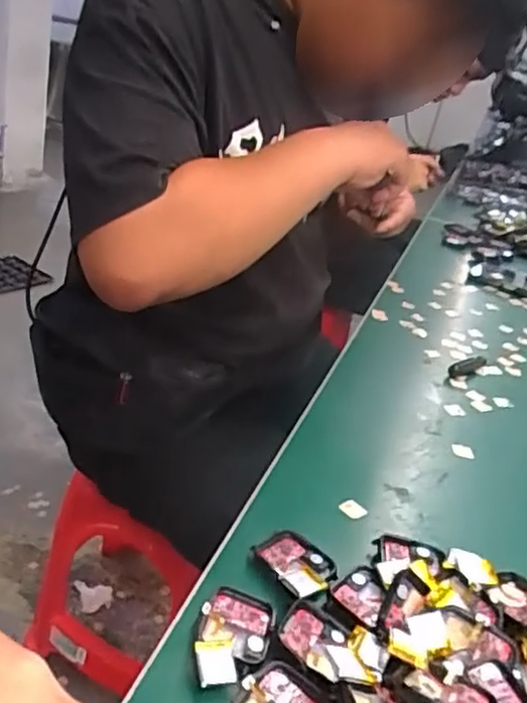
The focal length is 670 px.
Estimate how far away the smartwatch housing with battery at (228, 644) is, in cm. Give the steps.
Endpoints: (228, 587), (228, 685)
Real span ~ 5.0 cm
Span in pixels = 685 - 587 = 98 px
Depth = focal length * real span / span in pixels = 670 * 5.0 / 98 = 34.2 cm
